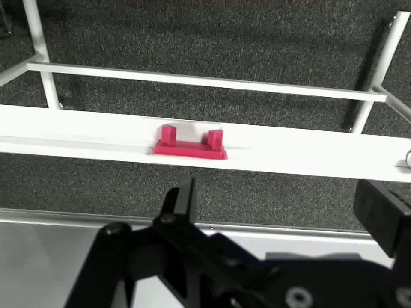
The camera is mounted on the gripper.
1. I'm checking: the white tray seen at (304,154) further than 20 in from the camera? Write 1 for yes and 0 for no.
1
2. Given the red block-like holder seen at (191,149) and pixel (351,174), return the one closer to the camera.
The red block-like holder seen at (191,149).
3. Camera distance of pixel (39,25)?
1.058 m.
